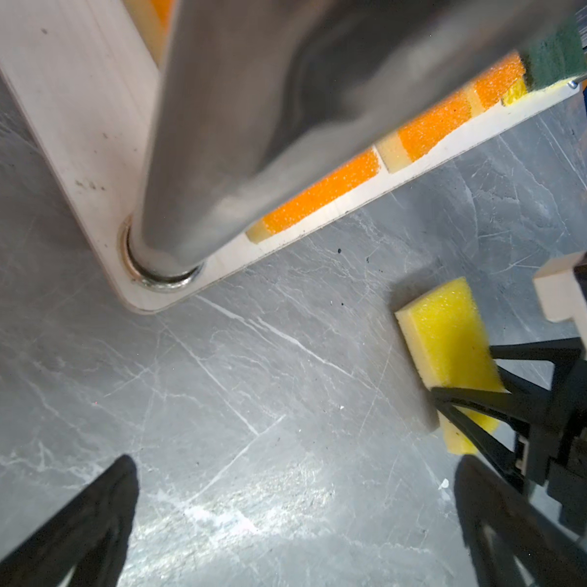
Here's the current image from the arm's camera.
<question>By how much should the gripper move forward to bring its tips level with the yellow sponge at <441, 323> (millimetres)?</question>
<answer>162 millimetres</answer>
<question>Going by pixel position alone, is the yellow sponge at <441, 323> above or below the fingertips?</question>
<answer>above</answer>
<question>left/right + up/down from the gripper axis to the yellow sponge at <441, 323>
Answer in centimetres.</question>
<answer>right 11.5 centimetres and down 5.5 centimetres</answer>
